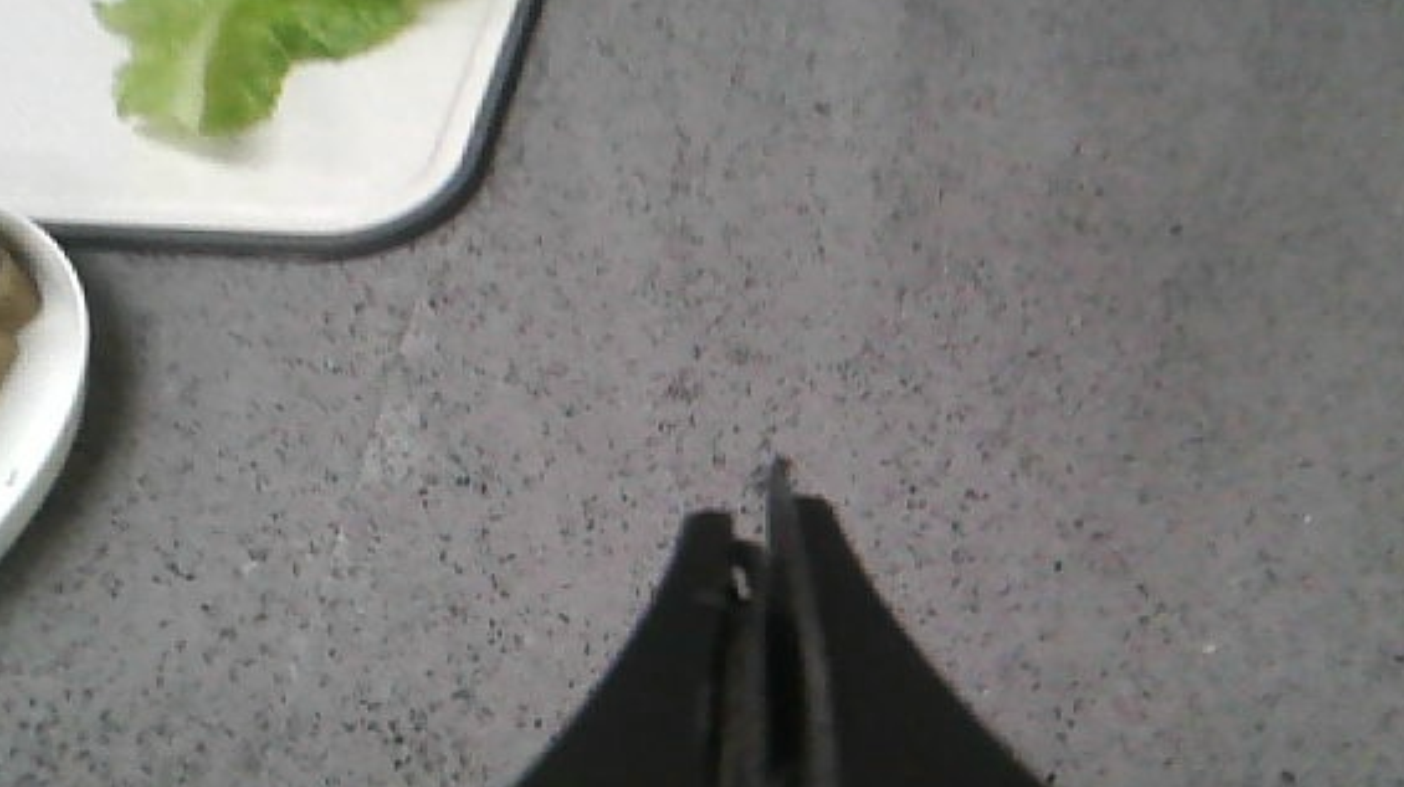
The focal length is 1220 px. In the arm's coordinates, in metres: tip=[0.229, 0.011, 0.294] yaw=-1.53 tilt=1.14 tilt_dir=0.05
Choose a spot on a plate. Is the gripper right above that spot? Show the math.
Plate: at (3, 480)
Where the gripper would land: below the picture
Gap right in the picture ≈ -0.207 m
Gap up in the picture ≈ 0.135 m
Picture right, in the arm's axes = (cos(yaw), sin(yaw)) = (cos(-1.53), sin(-1.53)) = (0.041, -0.999)
Picture up, in the arm's axes = (-sin(yaw), cos(yaw)) = (0.999, 0.041)
Move = gap right · picture right + gap up · picture up = -0.207 · (0.041, -0.999) + 0.135 · (0.999, 0.041) = (0.126, 0.212) m
Goal = tip + move = (0.229, 0.011) + (0.126, 0.212) = (0.355, 0.223) m
Length of the move = √(0.126² + 0.212²) = 0.247 m
Lined up (within 0.02 m)? 0.247 ≥ 0.02, so no
